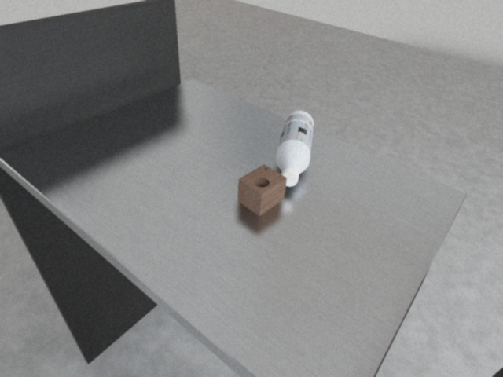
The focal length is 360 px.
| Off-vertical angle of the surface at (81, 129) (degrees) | 90 |
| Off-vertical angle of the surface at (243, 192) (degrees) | 0 |
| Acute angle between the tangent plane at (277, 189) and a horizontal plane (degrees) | 89 |
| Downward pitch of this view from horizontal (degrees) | 40 |
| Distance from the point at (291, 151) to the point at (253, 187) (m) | 0.12 |
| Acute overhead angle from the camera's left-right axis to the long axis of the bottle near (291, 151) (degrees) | 79 |
